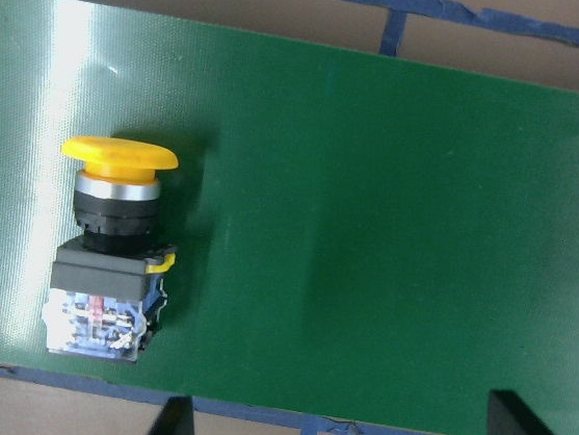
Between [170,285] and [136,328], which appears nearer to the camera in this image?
[136,328]

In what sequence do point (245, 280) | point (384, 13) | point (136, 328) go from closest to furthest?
point (136, 328) < point (245, 280) < point (384, 13)

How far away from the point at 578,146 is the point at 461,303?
0.078 m

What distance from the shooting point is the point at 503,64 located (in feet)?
0.816

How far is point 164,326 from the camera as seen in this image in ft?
0.658

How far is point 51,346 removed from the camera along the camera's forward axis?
7.06 inches

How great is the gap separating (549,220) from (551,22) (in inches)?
4.57

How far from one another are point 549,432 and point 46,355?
187 millimetres

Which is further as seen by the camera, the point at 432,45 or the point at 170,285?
the point at 432,45

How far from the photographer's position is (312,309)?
0.200 meters

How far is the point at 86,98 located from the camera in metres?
0.191

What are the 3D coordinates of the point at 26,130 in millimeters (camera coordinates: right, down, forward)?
(-104, -34, 194)

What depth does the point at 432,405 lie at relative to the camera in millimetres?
202

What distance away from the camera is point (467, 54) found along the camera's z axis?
0.248m

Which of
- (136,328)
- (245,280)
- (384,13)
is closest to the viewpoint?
(136,328)

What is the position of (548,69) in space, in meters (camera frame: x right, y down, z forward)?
(0.134, -0.077, 0.248)

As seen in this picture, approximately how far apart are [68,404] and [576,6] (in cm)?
35.4

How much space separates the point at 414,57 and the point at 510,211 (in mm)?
100

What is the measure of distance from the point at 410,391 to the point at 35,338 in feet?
0.519

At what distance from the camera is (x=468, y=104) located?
0.616 ft

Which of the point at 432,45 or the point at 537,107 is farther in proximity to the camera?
the point at 432,45

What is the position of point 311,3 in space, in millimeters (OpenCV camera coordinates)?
(11, -107, 245)

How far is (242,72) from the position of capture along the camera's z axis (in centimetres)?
18.8
